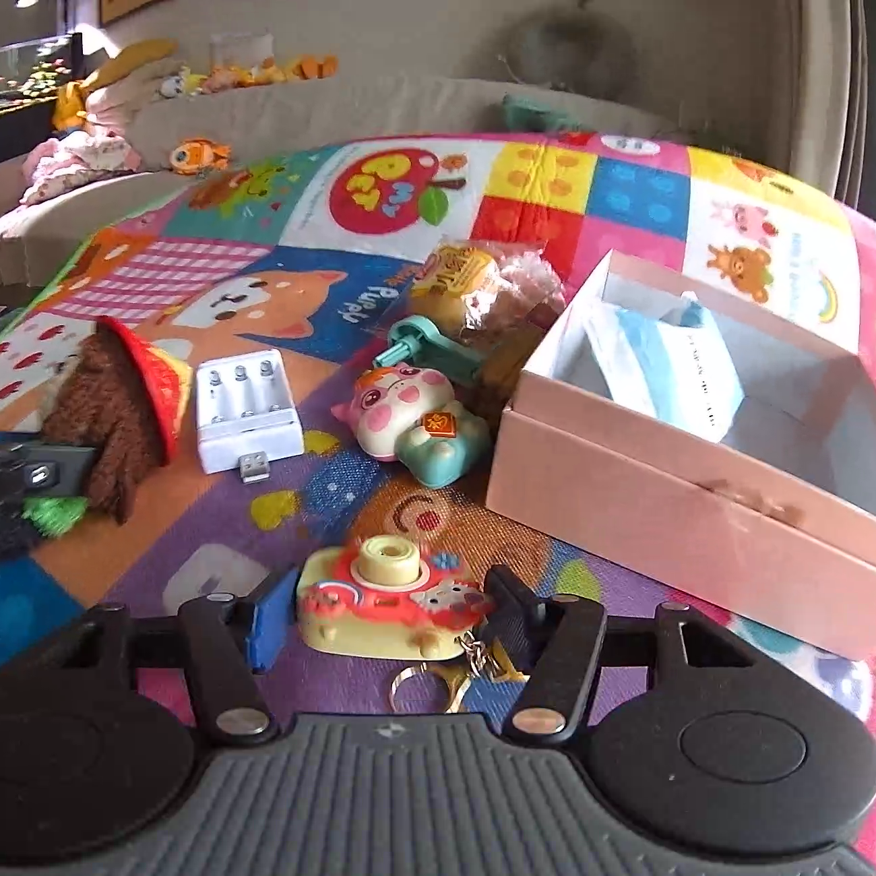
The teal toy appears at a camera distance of 27.1 centimetres.
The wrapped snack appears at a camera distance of 28.4 centimetres.
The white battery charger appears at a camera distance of 22.9 centimetres.
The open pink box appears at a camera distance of 13.9 centimetres.
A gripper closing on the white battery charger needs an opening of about 4.7 centimetres.
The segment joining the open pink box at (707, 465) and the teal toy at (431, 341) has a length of 16.8 centimetres.
